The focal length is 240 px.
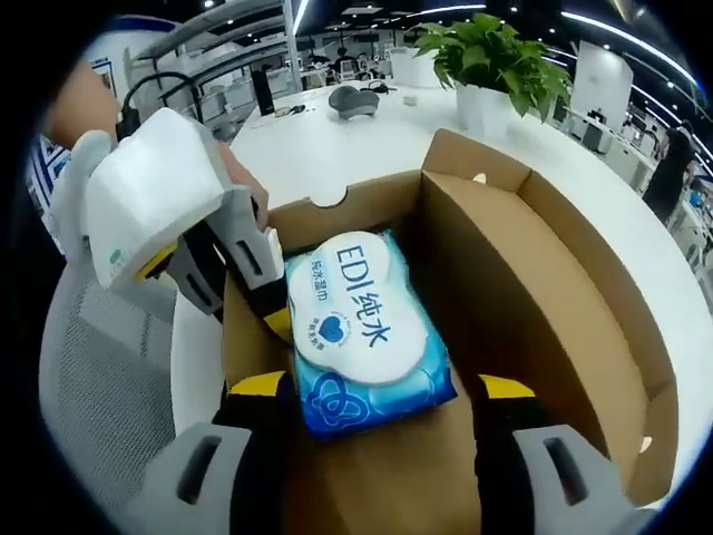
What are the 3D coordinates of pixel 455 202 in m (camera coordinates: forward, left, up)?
(0.143, -0.053, 0.046)

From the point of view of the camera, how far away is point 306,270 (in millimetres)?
154

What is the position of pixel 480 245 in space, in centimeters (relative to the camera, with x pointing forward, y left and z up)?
(12.9, -6.3, 1.6)

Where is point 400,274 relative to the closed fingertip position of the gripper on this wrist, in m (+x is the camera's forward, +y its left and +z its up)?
(0.024, -0.005, 0.054)

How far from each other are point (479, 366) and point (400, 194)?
143 mm

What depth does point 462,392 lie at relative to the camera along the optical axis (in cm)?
15.1

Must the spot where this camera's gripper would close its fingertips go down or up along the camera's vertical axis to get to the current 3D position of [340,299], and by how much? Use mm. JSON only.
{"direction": "up", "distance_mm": 40}

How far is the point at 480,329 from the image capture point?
0.471 feet

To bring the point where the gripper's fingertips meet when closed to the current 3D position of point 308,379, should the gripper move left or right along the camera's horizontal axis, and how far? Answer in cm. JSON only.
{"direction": "left", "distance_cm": 4.8}

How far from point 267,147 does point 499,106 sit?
54.1cm

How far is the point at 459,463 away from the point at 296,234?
0.208 metres

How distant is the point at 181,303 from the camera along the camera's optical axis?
0.211 metres

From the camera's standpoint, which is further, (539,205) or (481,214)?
(539,205)

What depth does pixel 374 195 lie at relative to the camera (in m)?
0.170

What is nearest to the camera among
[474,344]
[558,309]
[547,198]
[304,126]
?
[558,309]

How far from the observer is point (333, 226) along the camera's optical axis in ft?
0.576

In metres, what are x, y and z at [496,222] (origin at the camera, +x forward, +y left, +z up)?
(0.144, -0.084, 0.035)

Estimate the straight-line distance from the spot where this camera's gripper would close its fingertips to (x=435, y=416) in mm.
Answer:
59

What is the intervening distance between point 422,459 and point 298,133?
0.650 m

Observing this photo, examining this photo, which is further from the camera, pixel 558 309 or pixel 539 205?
pixel 539 205

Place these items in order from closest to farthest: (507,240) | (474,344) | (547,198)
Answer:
(507,240) → (474,344) → (547,198)

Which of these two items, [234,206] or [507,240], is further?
[507,240]

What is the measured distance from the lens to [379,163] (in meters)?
0.356

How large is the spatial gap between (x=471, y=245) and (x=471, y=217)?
0.017 meters

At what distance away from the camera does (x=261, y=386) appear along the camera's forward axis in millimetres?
83

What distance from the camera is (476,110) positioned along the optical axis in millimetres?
405

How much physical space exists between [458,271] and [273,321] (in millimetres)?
133
